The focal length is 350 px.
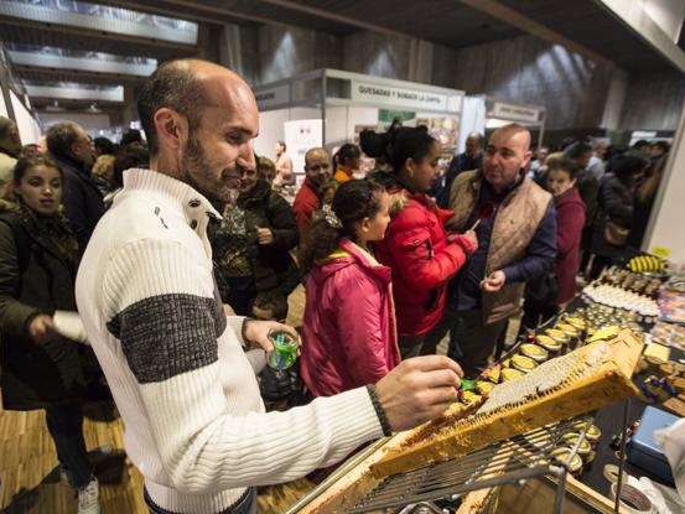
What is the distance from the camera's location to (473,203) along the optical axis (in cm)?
230

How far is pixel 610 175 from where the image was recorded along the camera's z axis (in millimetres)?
4047

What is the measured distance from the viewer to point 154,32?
10960 millimetres

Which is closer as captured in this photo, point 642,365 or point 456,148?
point 642,365

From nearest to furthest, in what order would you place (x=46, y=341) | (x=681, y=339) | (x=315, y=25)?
(x=46, y=341) → (x=681, y=339) → (x=315, y=25)

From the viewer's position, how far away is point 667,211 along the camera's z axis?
10.5ft

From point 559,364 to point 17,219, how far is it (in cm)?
192

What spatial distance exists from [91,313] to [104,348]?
0.08 meters

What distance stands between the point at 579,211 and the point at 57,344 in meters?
3.31

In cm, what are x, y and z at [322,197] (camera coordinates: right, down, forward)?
(-18, -51, 303)

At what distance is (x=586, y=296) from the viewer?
7.29ft

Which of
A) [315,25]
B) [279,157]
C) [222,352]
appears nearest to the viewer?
[222,352]

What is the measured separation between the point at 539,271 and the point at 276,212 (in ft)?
5.89

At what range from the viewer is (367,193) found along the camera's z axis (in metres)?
1.58

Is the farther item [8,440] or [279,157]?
[279,157]

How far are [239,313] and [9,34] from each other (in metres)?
14.3

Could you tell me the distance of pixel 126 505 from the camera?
182cm

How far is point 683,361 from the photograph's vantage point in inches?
63.2

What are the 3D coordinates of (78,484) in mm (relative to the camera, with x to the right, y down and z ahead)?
(-1313, 1132, 1701)

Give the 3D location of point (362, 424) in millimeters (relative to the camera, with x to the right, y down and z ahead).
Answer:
(31, 269, 574)

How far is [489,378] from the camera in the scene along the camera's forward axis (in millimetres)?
1354

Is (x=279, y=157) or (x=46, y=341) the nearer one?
(x=46, y=341)

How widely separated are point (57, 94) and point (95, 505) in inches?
896
